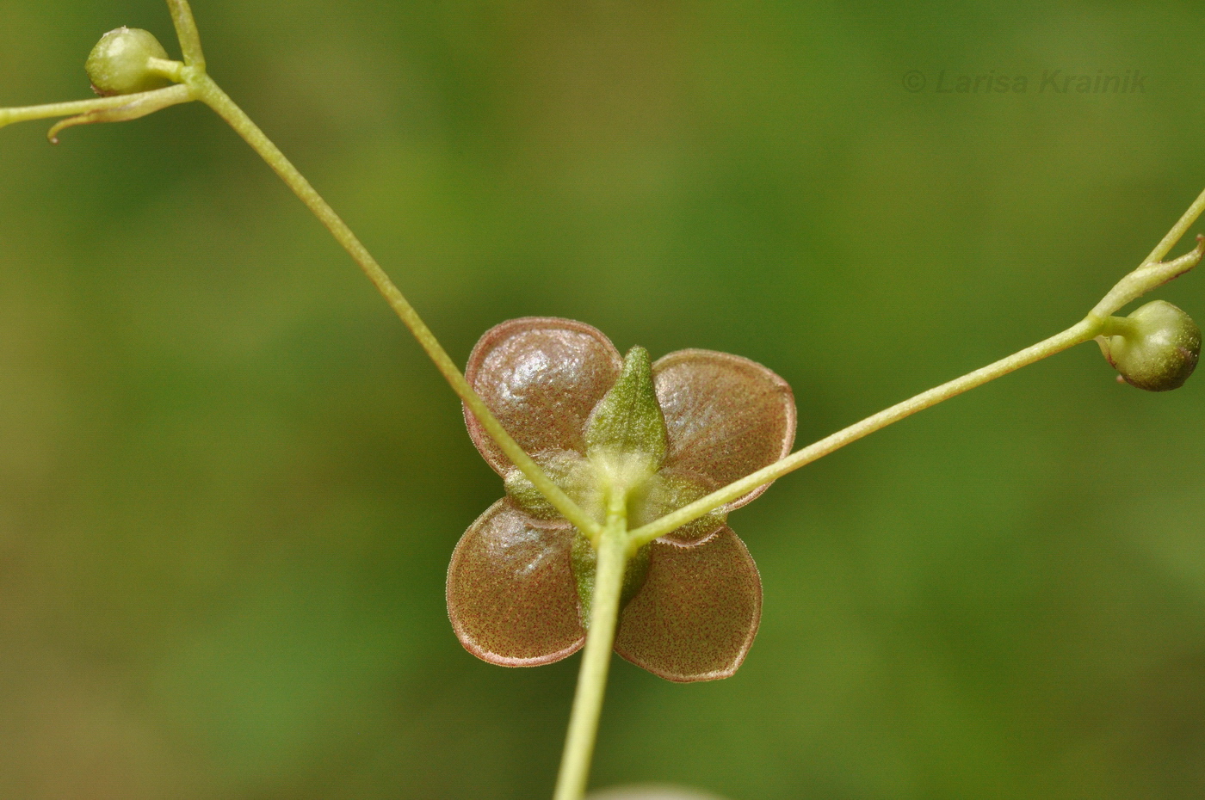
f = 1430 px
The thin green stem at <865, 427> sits 3.4 centimeters from the camera.
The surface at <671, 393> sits 4.0 centimeters from the camera.
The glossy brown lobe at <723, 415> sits 4.0 centimeters from the camera.
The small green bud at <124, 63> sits 3.5 centimeters from the camera.
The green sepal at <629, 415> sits 3.9 centimeters from the camera.
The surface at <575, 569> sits 3.9 centimeters from the camera.
